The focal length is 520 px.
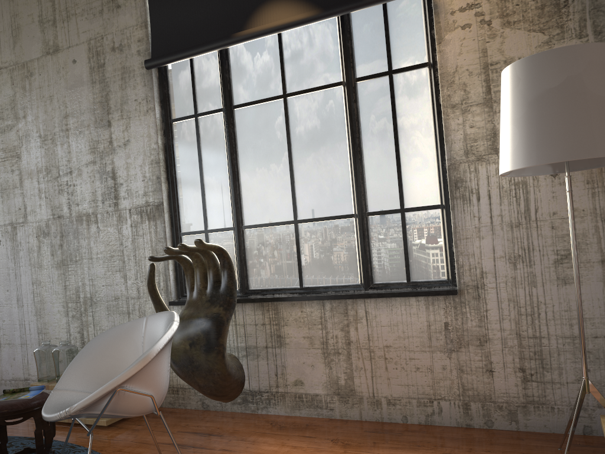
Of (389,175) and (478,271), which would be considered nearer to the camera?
(478,271)

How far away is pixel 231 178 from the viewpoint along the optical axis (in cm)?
450

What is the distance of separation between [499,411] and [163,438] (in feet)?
8.07

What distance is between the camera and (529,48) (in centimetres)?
343

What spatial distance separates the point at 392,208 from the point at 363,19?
1462mm

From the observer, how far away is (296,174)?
428 cm

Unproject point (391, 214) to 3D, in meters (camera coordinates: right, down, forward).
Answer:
(0.67, -0.22, 3.96)

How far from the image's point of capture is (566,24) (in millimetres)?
3333

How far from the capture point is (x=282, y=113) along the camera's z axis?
431 cm

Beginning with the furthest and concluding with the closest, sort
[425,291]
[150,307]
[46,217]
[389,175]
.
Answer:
[46,217] → [150,307] → [389,175] → [425,291]

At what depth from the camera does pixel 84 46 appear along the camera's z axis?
5066 mm

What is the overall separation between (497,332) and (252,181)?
89.2 inches

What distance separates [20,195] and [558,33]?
5162 mm

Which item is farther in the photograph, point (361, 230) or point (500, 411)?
point (361, 230)

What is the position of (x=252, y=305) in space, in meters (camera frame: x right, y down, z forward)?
(-0.42, 0.52, 4.38)

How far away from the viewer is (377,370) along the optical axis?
155 inches

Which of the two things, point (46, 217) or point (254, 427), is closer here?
point (254, 427)

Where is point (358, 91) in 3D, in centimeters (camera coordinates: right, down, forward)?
(43, -118, 404)

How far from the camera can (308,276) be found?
4268 millimetres

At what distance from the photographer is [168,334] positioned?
2909mm

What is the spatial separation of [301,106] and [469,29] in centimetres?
137

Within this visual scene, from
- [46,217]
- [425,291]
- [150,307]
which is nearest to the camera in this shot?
[425,291]

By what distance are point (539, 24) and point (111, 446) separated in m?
4.21
